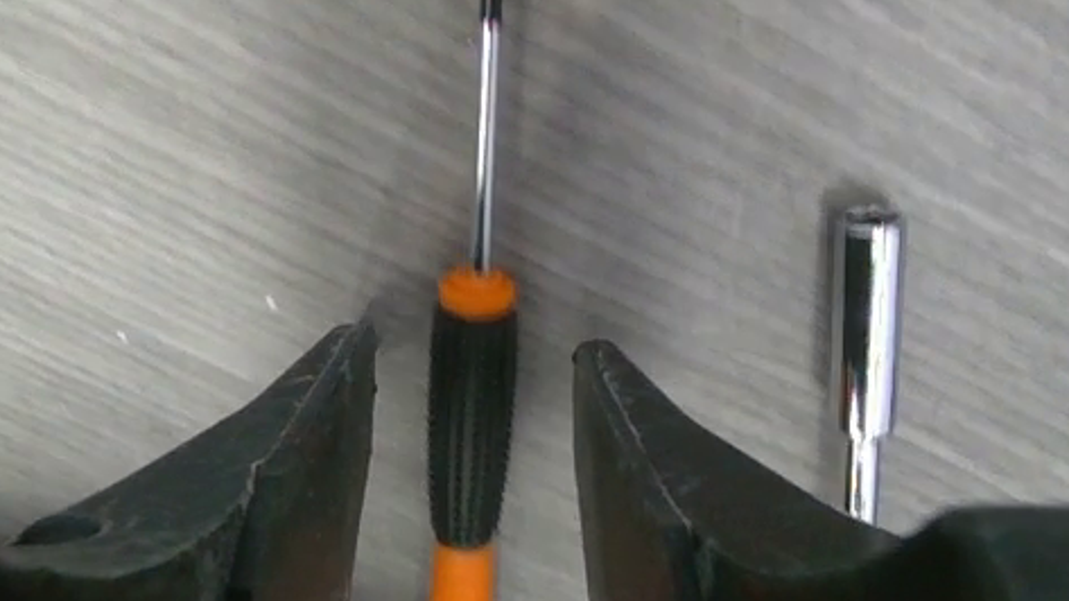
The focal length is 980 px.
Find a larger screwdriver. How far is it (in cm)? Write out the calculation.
Position in the image: (473, 331)
Edges: (433, 342), (514, 346)
Size in pixels = sqrt((514 - 433)^2 + (346 - 342)^2) = 81 px
Actual size: about 1.2 cm
Distance = focal length * actual size / size in pixels = 980 * 1.2 / 81 = 14.5 cm
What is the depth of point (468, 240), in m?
0.15
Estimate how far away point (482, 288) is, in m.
0.14
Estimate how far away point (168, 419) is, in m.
0.16
